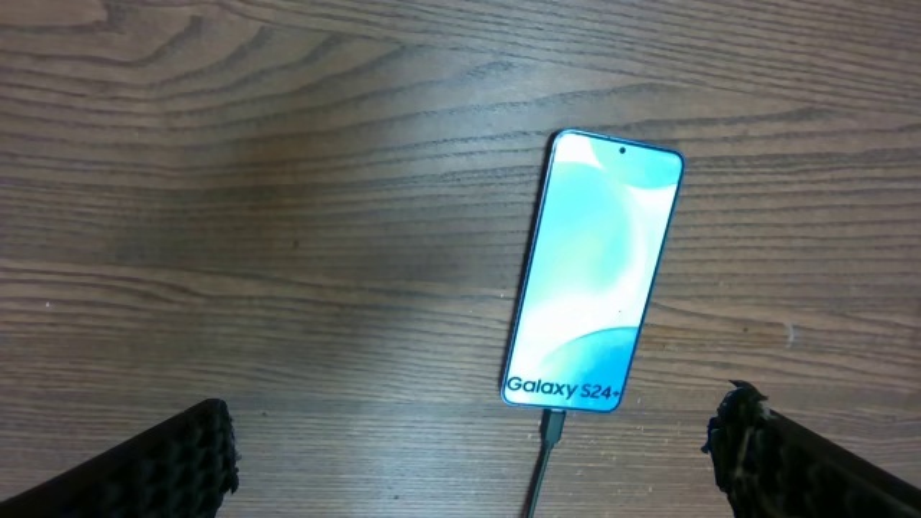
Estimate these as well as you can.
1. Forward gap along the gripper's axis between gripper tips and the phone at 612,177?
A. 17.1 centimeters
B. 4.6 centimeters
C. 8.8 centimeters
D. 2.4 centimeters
A
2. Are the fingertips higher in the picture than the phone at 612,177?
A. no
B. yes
A
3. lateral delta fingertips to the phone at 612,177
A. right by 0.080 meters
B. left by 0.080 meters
A
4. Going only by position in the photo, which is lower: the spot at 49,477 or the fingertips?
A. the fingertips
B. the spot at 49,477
B
